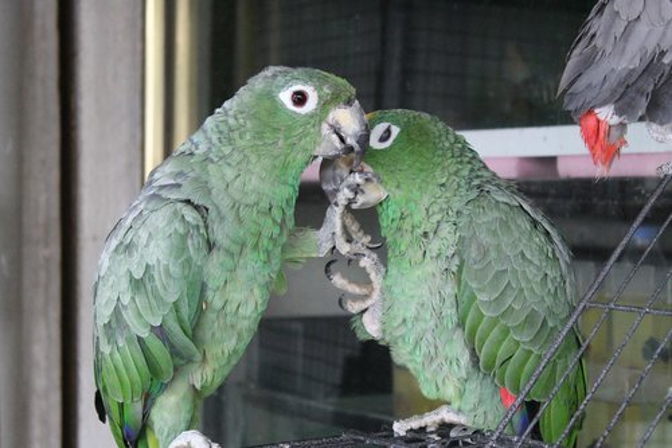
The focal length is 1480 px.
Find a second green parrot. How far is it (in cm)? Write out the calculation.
Location: (468, 280)
Opposite edges: (398, 110), (549, 441)
Apparent size = sqrt((549 - 398)**2 + (441 - 110)**2) = 364 px
True size ~ 28.0 cm
Depth = focal length * true size / apparent size = 1480 * 28.0 / 364 = 113.8 cm
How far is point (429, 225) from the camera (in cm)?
114.1
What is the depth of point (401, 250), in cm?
115.0
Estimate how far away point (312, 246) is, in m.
1.15
